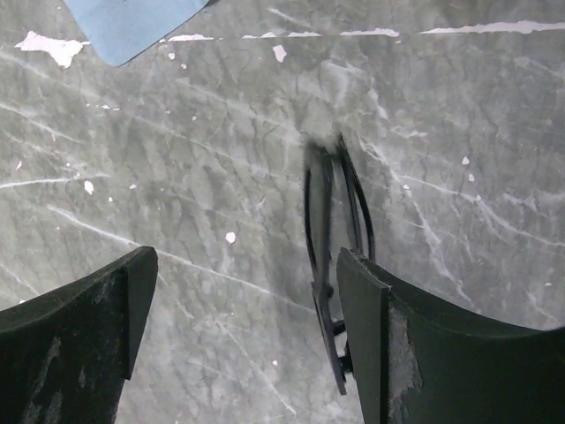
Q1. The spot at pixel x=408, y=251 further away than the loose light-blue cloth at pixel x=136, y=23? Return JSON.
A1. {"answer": true}

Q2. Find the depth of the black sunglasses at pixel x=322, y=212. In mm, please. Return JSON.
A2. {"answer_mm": 236}

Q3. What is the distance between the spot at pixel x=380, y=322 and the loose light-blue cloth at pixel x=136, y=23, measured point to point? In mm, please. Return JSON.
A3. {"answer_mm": 201}

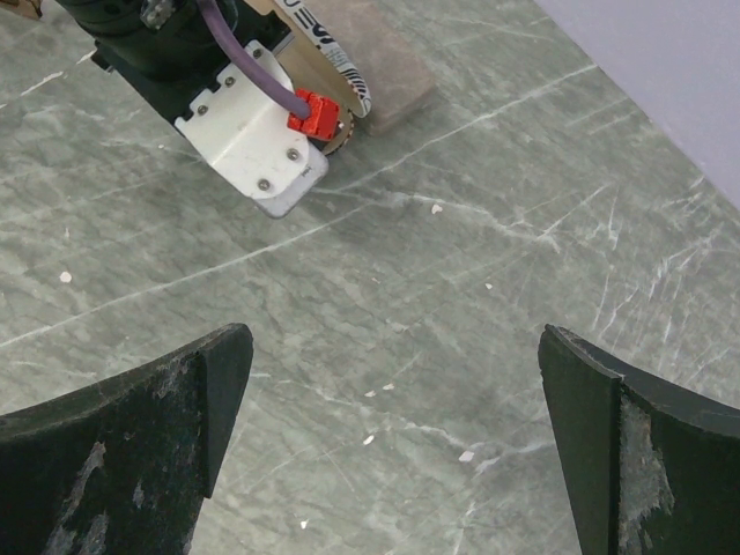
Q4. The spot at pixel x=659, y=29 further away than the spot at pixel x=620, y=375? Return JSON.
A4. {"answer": true}

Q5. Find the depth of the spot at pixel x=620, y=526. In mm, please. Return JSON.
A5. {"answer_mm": 89}

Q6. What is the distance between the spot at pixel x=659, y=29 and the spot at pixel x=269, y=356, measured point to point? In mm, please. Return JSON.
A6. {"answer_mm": 444}

